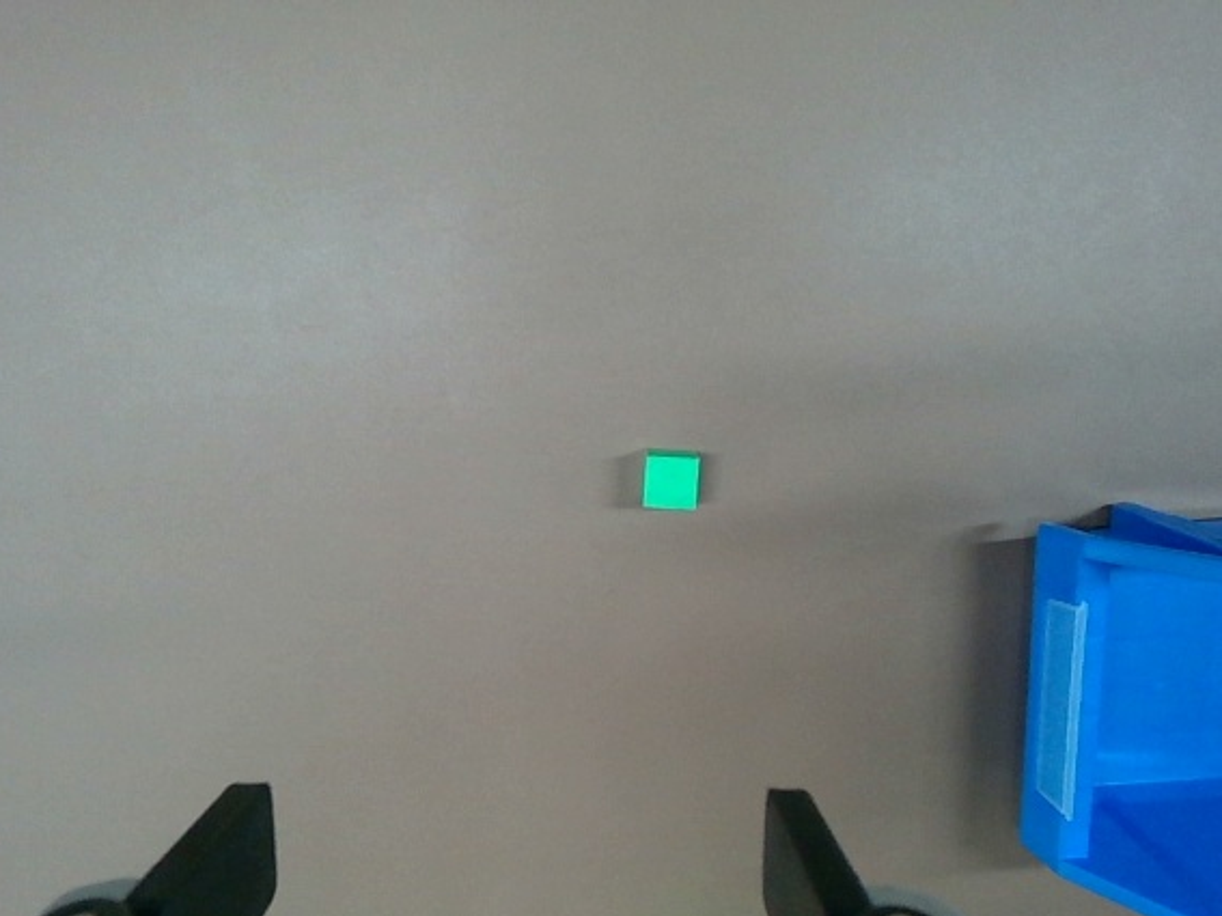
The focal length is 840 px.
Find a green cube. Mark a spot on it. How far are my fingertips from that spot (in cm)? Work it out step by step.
Where the fingertips would meet: at (521, 842), depth ≈ 16.4 cm
Green cube: at (669, 473), depth ≈ 55.2 cm
Ahead = object depth − fingertip depth = 55.2 − 16.4 = 38.8 cm
Right of the fingertips ≈ 7.3 cm
Down from the fingertips ≈ -9.7 cm
Total distance = √(ahead² + right² + down²) = √(38.8² + 7.3² + (-9.7)²) = 40.7 cm
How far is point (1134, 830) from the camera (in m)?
0.583
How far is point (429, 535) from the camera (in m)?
0.591
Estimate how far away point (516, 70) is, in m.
0.526
